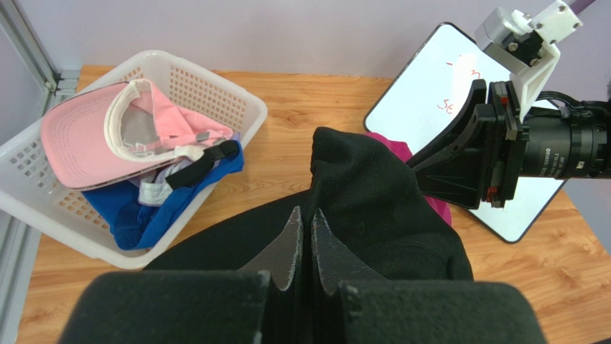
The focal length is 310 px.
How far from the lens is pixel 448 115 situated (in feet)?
2.159

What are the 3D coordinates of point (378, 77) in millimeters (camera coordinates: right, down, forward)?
(191, -269, 856)

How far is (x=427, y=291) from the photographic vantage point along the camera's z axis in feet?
0.107

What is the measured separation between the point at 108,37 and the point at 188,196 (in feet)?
1.390

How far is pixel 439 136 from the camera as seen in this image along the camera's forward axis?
305 millimetres

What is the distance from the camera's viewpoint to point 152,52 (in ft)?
1.843

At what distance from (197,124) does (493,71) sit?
61.7 centimetres

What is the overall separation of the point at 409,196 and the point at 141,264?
339 millimetres

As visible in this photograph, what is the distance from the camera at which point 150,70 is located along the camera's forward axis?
573 mm

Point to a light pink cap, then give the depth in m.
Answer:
[86, 136], 0.462 m

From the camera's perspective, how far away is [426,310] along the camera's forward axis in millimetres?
31

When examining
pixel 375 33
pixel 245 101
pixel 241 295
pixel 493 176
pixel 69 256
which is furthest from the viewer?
pixel 375 33

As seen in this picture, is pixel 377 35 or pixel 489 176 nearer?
pixel 489 176

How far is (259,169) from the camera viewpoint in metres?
0.611

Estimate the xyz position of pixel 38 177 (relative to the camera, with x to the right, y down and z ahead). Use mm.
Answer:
(-404, 4, 455)

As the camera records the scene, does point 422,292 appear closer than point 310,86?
Yes

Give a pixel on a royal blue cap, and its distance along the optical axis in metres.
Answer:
(136,214), 0.439 metres

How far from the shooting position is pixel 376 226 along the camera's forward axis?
6.99 inches

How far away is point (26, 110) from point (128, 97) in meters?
0.253
